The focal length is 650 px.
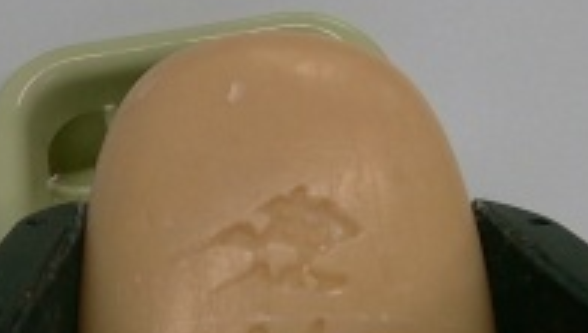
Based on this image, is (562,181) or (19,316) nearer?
(19,316)

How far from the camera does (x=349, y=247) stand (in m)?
0.080

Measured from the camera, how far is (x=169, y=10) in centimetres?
18.1

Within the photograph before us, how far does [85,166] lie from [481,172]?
9.6 cm

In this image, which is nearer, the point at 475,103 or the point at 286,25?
the point at 286,25

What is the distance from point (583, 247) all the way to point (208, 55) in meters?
0.056

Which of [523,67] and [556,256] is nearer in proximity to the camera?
[556,256]

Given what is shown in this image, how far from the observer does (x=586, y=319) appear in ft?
0.243

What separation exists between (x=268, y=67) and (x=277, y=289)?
32mm

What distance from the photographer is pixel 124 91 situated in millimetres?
139

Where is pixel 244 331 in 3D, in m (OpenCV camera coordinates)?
(-0.006, 0.019, 0.074)

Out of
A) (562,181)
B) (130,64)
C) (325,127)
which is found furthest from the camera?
(562,181)

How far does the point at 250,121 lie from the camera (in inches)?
3.39

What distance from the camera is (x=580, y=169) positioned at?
0.173 meters

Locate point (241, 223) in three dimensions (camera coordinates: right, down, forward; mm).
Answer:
(-7, 7, 79)

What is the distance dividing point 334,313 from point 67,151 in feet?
0.283

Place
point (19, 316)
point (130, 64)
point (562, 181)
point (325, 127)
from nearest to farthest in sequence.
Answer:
1. point (19, 316)
2. point (325, 127)
3. point (130, 64)
4. point (562, 181)

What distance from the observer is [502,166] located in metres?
0.170

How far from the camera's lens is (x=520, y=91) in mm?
182

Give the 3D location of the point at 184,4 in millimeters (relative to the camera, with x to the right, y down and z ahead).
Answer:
(-31, -45, 183)

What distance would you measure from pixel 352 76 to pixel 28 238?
0.049 meters

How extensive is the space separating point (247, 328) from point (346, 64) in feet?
0.134

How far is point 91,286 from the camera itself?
8.1cm
